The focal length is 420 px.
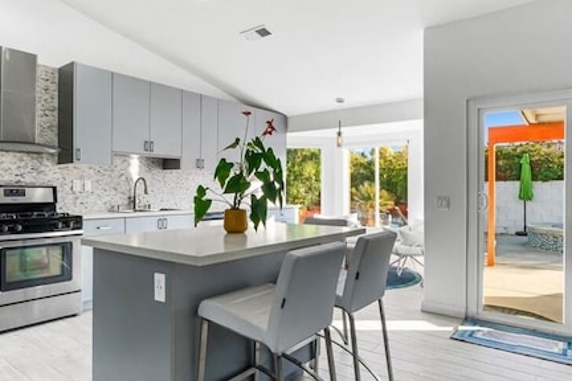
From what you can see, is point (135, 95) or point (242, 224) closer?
point (242, 224)

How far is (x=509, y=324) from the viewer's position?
139 inches

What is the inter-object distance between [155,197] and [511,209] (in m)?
3.97

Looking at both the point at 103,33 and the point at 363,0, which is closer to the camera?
the point at 363,0

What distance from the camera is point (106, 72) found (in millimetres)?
4365

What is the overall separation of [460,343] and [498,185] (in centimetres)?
141

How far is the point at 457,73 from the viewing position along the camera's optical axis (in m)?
3.71

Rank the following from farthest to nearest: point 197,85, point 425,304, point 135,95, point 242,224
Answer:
1. point 197,85
2. point 135,95
3. point 425,304
4. point 242,224

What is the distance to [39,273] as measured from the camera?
361cm

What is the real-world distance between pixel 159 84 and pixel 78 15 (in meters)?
1.07

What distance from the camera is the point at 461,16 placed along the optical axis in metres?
3.62

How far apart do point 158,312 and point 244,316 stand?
1.41ft

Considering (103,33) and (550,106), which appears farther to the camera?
(103,33)

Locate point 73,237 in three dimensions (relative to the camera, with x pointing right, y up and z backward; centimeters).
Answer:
(-194, -43, -383)

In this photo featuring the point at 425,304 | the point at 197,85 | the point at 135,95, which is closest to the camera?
the point at 425,304

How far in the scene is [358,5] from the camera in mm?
3728

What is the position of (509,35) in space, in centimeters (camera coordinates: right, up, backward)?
(184, 128, -343)

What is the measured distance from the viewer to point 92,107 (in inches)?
168

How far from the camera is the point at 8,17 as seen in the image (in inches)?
157

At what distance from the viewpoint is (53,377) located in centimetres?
260

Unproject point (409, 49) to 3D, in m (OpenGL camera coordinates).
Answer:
(1.29, 1.47, -4.35)

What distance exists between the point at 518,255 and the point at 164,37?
428cm

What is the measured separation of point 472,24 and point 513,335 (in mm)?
2609
